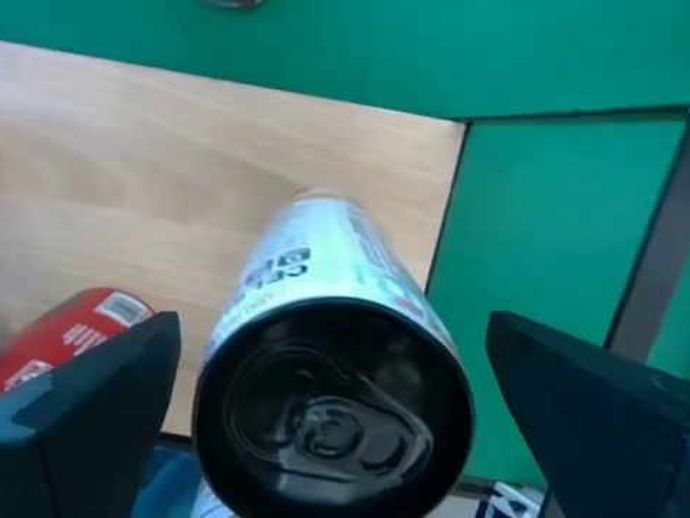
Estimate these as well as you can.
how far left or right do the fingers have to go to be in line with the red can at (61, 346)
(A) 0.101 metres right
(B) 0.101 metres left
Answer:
B
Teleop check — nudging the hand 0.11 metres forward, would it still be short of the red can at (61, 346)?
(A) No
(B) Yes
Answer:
A
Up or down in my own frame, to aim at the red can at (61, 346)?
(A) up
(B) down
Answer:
B
